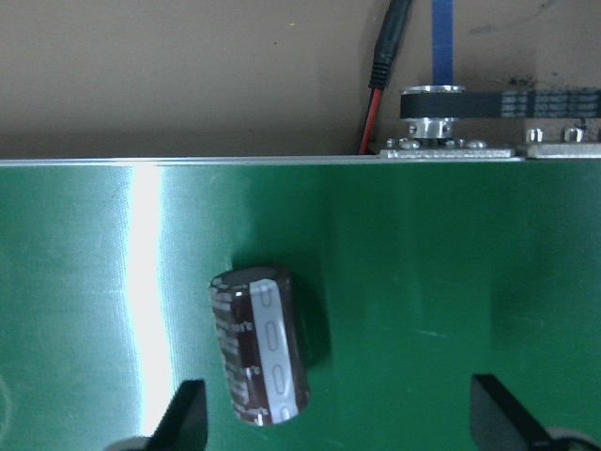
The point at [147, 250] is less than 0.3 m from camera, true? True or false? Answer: true
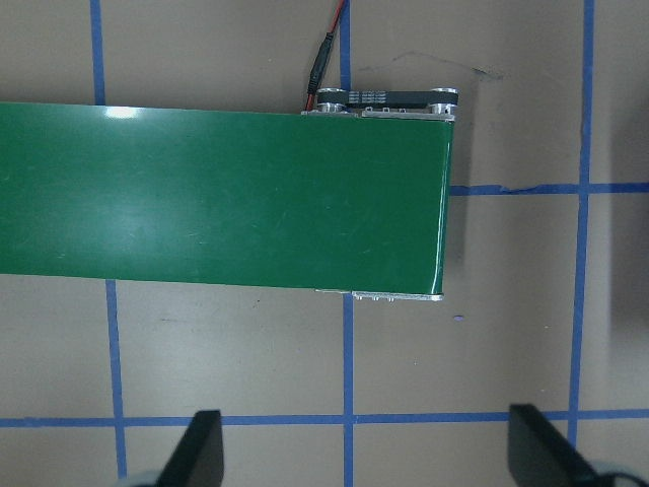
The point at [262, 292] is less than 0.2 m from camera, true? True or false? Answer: false
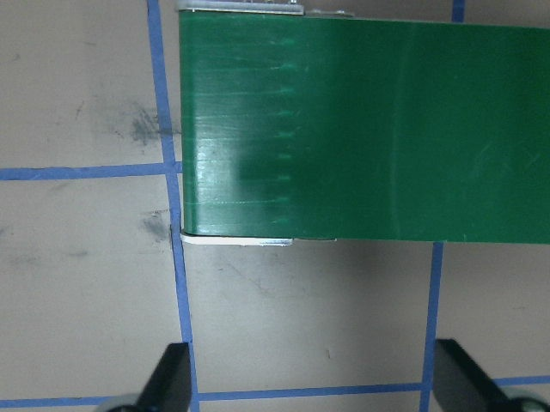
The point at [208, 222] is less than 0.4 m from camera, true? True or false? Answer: true
